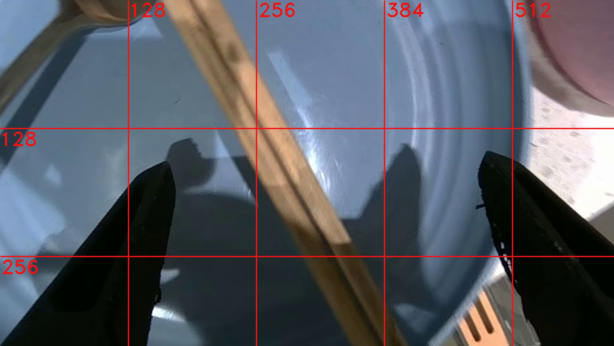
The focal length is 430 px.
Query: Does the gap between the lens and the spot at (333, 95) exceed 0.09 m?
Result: yes
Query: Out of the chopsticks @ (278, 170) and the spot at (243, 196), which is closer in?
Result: the chopsticks @ (278, 170)
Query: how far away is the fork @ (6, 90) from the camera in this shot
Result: 0.146 m
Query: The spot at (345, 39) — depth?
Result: 0.168 m
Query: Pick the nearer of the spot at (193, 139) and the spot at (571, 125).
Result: the spot at (193, 139)
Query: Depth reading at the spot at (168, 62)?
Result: 0.163 m
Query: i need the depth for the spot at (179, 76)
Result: 0.164 m
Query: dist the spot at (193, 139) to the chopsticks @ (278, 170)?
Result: 0.043 m
